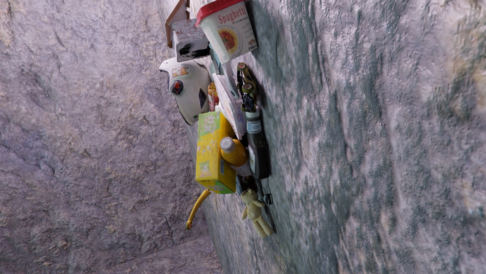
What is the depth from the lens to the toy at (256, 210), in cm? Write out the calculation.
Edges: (246, 190), (261, 237)
Actual size across the line of sight ≈ 15.1 cm
Apparent size = √((261 − 246)² + (237 − 190)²) = 49 px
Focal length ≈ 350 px
Depth = focal length × actual size / apparent size = 350 × 15.1 / 49 = 107.9 cm
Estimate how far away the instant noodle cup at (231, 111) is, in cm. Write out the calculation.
Edges: (212, 74), (242, 139)
Actual size across the line of sight ≈ 19.6 cm
Apparent size = √((242 − 212)² + (139 − 74)²) = 72 px
Depth = focal length × actual size / apparent size = 350 × 19.6 / 72 = 95.3 cm
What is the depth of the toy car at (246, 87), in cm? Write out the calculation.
Edges: (242, 62), (251, 112)
Actual size across the line of sight ≈ 12.6 cm
Apparent size = √((251 − 242)² + (112 − 62)²) = 51 px
Depth = focal length × actual size / apparent size = 350 × 12.6 / 51 = 86.5 cm
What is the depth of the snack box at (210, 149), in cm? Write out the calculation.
Edges: (215, 111), (215, 193)
Actual size across the line of sight ≈ 24.2 cm
Apparent size = 193 − 111 = 82 px
Depth = focal length × actual size / apparent size = 350 × 24.2 / 82 = 103.3 cm
